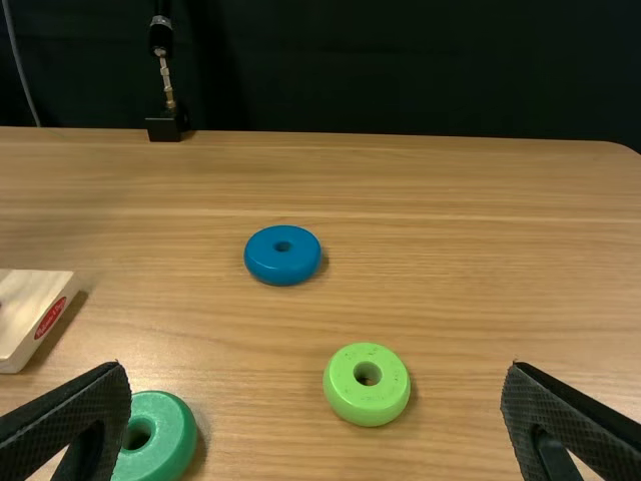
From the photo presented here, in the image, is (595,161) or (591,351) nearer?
(591,351)

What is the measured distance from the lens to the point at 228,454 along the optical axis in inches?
8.58

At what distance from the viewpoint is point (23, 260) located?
350 mm

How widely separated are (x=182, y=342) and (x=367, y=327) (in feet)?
0.447

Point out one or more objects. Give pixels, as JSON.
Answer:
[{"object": "dark green ring", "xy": [173, 431]}]

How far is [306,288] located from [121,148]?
383 millimetres

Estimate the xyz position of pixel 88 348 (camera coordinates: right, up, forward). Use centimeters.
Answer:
(-16.1, -7.5, 27.4)

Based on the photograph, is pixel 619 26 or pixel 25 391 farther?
pixel 619 26

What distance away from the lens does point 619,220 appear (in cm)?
42.1

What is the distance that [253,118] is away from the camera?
72.8cm

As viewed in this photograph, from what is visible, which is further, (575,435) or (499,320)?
(499,320)

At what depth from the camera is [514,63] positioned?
65.9 centimetres

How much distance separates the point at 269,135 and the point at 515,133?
18.53 inches

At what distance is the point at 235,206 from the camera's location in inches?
16.91

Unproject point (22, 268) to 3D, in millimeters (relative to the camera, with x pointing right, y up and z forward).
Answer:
(-259, -23, 341)

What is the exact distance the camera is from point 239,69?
680mm

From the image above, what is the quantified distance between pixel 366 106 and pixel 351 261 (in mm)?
445

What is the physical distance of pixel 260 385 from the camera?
9.99 inches
